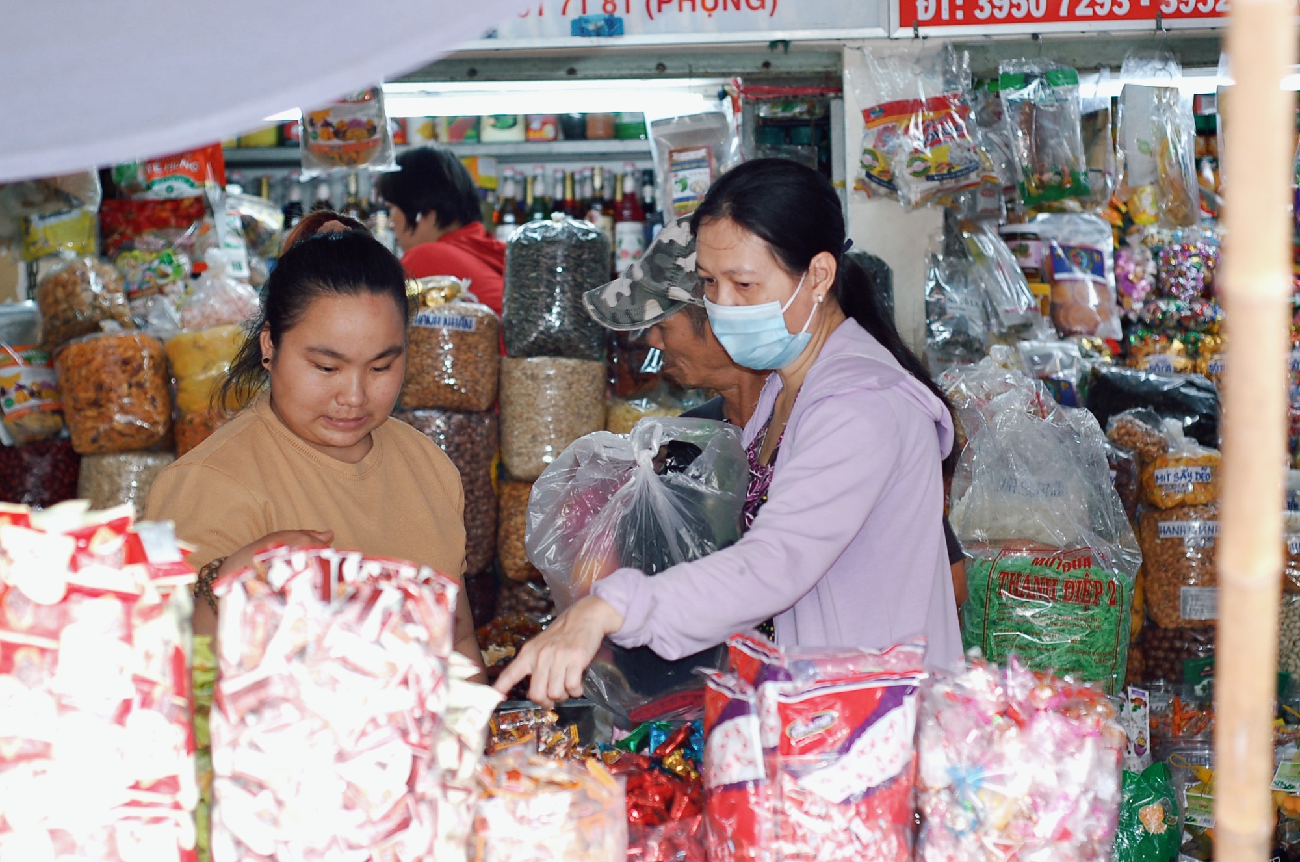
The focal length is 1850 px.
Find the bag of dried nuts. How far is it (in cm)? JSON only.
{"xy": [451, 348], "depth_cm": 280.9}
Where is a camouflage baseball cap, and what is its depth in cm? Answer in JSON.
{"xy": [650, 283], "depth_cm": 255.9}
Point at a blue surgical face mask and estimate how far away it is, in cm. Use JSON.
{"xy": [759, 331], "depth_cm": 205.8}
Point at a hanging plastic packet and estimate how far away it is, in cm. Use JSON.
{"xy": [918, 126], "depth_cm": 304.2}
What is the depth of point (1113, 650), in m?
2.673
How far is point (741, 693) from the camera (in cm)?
159.7
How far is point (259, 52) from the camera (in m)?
1.558
